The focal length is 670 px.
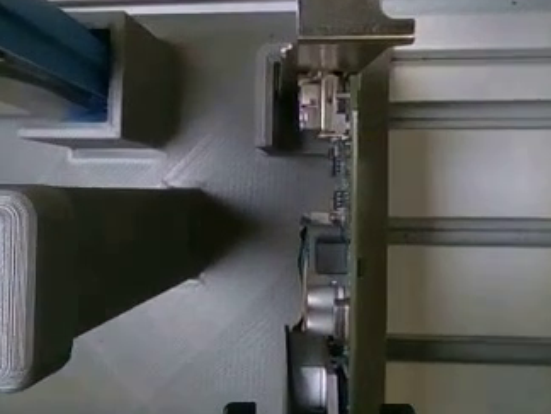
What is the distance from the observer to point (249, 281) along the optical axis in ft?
0.76

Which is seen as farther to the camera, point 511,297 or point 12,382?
point 511,297

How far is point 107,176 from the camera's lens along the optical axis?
238 mm

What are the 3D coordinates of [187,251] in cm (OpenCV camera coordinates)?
(-2.8, 1.4, 21.6)

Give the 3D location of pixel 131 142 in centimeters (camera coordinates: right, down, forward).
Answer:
(-4.4, -2.0, 20.6)

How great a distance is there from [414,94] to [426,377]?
0.10 m

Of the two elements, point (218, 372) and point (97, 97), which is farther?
point (218, 372)

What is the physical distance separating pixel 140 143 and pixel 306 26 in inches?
4.46

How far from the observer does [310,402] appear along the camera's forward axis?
135mm

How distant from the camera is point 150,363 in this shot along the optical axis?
0.776ft

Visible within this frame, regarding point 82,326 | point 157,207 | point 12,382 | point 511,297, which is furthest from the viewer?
point 511,297

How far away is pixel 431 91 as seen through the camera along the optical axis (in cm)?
22.9

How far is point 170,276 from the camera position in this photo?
0.635 ft

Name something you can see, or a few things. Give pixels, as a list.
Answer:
- gpu (366, 261)

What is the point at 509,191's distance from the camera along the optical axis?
22.7 cm

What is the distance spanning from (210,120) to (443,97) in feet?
0.27

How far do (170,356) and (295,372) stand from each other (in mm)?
108

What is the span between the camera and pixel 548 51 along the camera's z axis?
0.736ft
